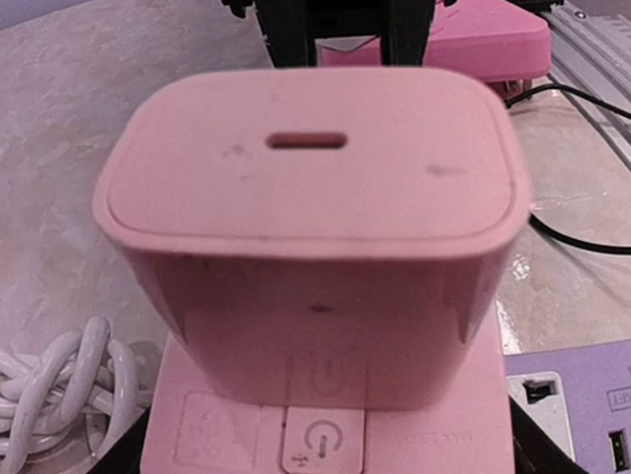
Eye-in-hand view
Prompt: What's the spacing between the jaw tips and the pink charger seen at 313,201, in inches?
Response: 2.8 in

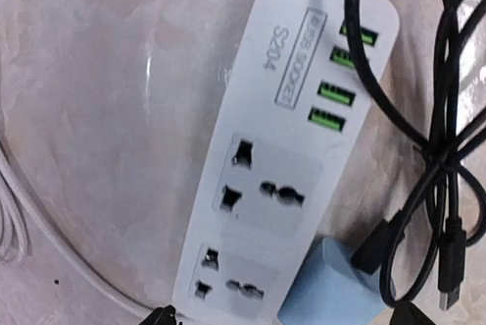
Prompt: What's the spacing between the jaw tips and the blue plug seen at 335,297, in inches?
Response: 2.0 in

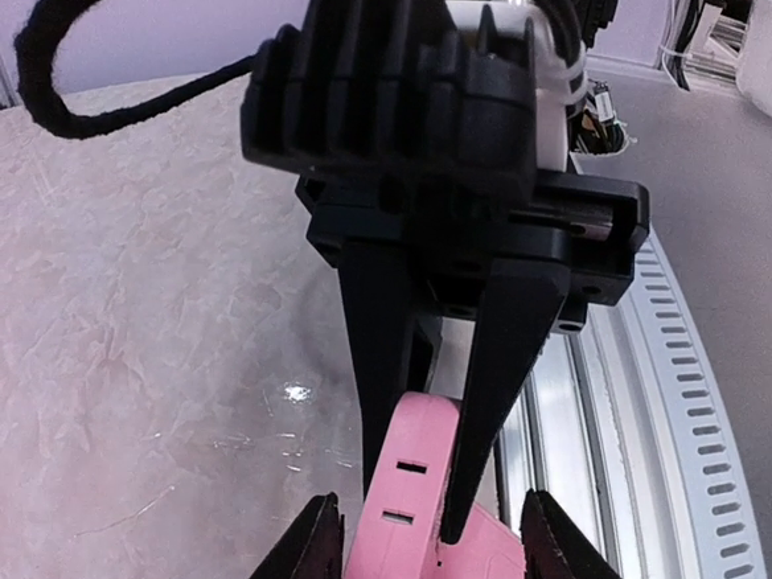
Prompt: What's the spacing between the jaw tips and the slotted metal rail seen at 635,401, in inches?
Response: 6.4 in

